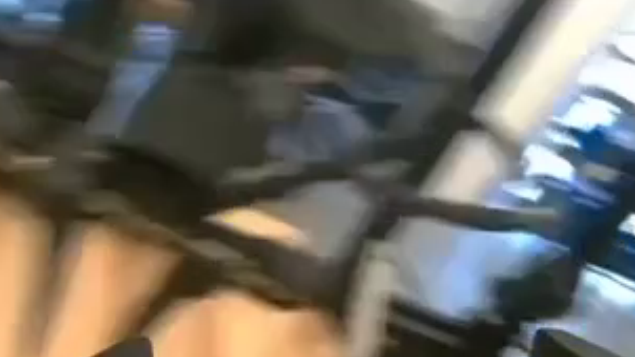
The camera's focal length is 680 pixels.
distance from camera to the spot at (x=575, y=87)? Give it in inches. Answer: approx. 175.2 inches
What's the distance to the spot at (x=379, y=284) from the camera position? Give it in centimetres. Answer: approx. 76.9 centimetres
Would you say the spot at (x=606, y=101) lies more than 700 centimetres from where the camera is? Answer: no
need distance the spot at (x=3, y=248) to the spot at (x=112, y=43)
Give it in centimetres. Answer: approx. 20.4 centimetres
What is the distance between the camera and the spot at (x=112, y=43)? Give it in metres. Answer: approx. 0.599 metres
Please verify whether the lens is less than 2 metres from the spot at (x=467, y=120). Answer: yes
